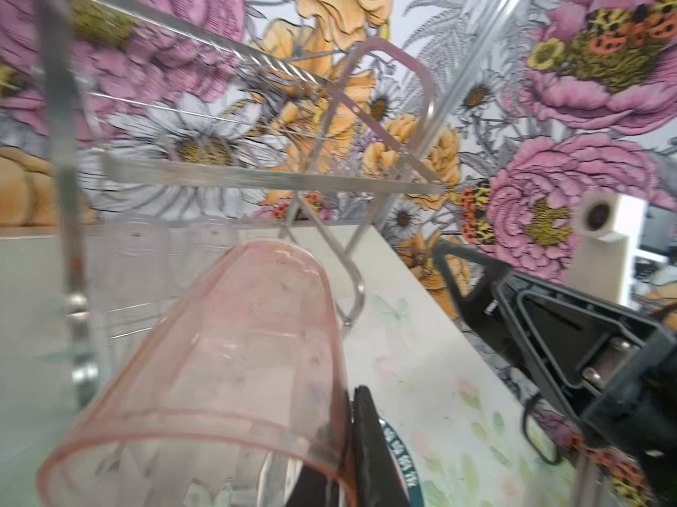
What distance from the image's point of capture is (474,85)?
0.704 meters

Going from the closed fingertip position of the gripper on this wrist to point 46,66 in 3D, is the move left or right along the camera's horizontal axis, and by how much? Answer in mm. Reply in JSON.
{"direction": "left", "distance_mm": 138}

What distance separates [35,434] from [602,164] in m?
0.917

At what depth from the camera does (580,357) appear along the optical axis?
0.154 meters

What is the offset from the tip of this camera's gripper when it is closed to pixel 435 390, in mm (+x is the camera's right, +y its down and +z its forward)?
(185, 197, 455)

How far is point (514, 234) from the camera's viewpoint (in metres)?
0.674

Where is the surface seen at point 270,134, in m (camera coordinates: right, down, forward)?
(-0.133, -0.217, 0.554)

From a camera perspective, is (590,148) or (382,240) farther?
(382,240)

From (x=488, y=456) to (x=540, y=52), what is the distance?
0.772 meters

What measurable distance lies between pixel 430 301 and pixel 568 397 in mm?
617

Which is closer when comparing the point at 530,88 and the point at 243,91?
the point at 243,91

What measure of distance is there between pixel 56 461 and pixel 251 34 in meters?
0.510

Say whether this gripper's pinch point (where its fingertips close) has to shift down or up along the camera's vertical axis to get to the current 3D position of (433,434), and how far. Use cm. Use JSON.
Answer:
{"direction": "down", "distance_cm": 23.6}

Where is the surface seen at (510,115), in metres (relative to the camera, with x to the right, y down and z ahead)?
(0.408, -0.308, 0.653)

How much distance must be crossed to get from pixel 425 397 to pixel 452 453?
0.086 m

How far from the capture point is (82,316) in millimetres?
233

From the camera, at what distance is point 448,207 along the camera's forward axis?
789 mm

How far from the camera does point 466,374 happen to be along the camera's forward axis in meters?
0.621

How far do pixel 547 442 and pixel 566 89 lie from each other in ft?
2.252

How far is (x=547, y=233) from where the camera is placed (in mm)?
623

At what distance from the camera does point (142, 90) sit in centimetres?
40.3

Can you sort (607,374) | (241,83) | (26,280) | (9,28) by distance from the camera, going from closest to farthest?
1. (607,374)
2. (9,28)
3. (26,280)
4. (241,83)

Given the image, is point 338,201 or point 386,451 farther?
point 338,201

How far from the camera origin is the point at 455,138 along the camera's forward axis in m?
0.755

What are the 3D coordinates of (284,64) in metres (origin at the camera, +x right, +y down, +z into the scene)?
(-0.091, -0.301, 0.477)

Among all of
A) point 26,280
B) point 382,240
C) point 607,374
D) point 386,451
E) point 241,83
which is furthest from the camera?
point 382,240

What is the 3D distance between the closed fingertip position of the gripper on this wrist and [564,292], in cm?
13.6
